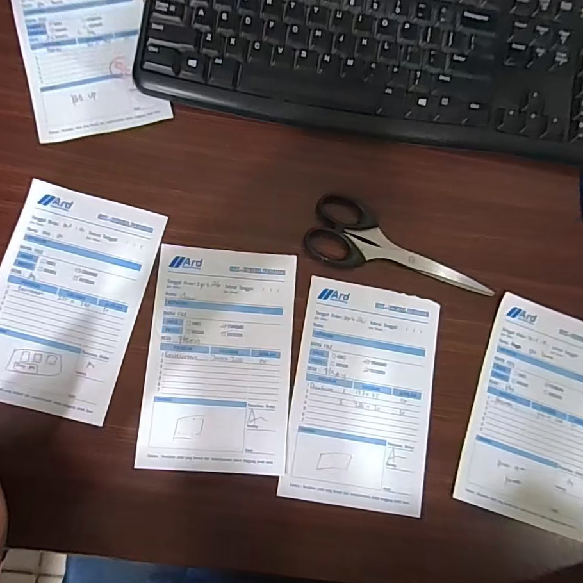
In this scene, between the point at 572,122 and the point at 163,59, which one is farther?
the point at 572,122

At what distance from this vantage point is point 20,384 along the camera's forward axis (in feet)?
0.930

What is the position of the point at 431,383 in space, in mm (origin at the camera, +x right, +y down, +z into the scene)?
(106, 71, 328)

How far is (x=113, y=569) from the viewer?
41.1 cm

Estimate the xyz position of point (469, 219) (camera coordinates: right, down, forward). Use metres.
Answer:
(0.149, -0.060, 0.374)

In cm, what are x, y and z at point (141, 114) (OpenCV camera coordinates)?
(-12.3, -14.4, 34.3)

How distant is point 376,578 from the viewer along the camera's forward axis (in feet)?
1.355

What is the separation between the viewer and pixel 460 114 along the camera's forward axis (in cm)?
36.1

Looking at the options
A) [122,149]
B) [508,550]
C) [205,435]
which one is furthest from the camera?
[508,550]

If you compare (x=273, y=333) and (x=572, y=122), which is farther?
(x=572, y=122)

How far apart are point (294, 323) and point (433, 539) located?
0.264 m

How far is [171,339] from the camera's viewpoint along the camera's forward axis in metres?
0.306

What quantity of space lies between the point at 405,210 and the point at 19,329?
31.2 centimetres

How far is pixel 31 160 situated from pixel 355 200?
257 millimetres

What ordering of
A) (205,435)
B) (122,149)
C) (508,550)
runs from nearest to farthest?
(205,435) < (122,149) < (508,550)

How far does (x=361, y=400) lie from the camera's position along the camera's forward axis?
1.046ft

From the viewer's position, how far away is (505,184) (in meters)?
0.376

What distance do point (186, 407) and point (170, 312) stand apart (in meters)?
0.071

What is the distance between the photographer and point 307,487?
0.298 metres

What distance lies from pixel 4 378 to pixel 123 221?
0.142m

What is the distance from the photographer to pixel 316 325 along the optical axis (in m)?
0.325

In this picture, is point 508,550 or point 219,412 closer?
point 219,412

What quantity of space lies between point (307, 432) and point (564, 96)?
1.140ft
